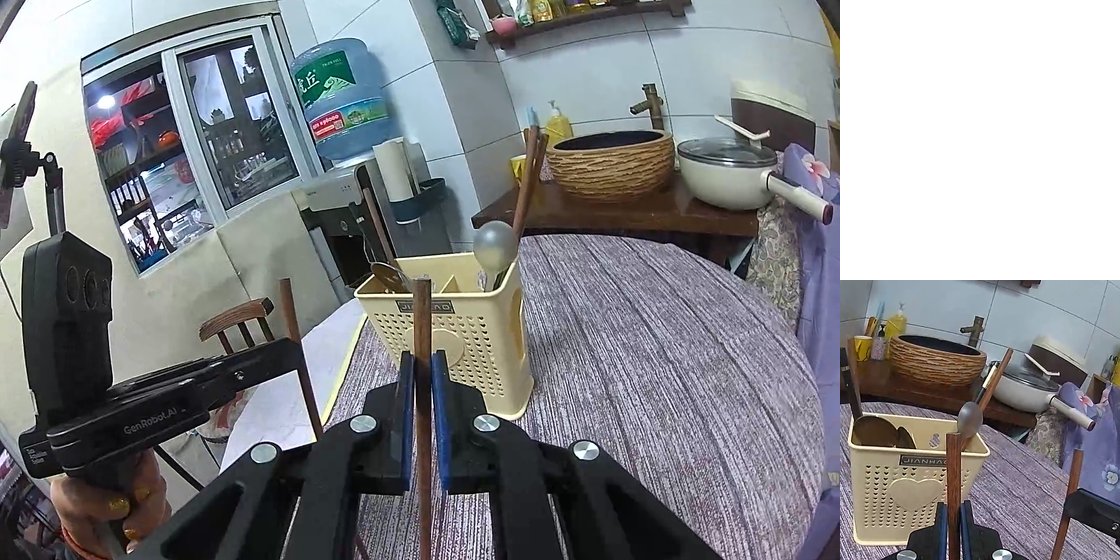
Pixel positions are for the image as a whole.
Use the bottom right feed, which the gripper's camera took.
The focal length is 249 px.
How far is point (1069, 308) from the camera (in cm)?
104.8
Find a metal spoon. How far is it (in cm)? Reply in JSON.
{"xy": [970, 416], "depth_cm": 27.4}
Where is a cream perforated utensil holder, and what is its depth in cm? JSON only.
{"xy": [912, 493], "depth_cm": 25.2}
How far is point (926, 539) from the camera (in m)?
0.090
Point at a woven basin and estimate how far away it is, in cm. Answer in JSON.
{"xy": [937, 365], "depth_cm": 78.3}
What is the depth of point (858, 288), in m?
0.824
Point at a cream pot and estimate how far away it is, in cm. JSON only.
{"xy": [1024, 389], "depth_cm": 79.8}
